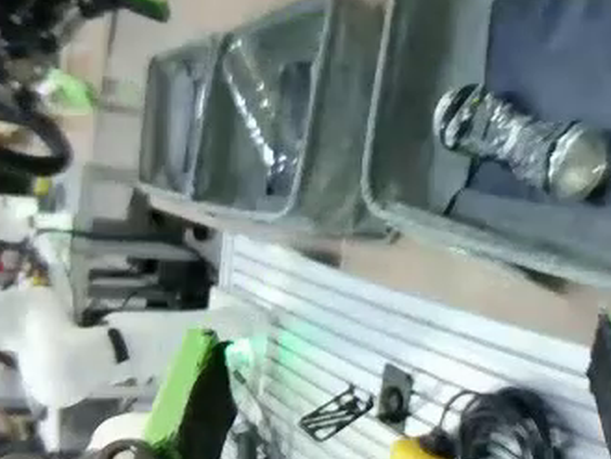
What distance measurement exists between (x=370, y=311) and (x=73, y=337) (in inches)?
18.44

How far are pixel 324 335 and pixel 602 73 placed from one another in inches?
25.09

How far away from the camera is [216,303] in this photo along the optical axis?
1.243 metres

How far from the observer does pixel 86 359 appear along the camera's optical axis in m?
1.010

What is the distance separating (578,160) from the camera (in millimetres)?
415

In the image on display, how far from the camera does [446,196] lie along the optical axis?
548 mm

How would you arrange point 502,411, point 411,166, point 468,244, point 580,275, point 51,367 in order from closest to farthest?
point 580,275 → point 468,244 → point 411,166 → point 502,411 → point 51,367

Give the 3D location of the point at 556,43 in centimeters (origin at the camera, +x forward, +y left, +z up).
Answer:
(46.3, -18.6, 13.7)

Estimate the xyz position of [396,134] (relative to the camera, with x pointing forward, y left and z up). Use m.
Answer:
(0.541, -0.074, 0.077)

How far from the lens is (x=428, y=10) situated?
0.530m

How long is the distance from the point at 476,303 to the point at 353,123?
0.186 metres

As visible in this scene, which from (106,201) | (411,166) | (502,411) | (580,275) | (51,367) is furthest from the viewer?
(106,201)

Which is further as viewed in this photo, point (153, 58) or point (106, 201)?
point (106, 201)

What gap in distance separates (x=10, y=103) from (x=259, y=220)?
0.808 feet

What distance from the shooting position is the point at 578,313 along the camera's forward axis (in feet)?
1.473

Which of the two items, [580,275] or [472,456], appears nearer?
[580,275]

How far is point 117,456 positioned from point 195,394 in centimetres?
2.7

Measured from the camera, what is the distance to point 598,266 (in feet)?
1.336

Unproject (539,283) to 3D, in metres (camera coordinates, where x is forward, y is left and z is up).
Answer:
(0.458, -0.165, -0.041)

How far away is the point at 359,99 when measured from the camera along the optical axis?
57.6cm

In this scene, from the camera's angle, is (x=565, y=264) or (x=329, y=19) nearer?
(x=565, y=264)

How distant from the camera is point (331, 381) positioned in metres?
0.957

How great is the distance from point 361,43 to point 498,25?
125 millimetres
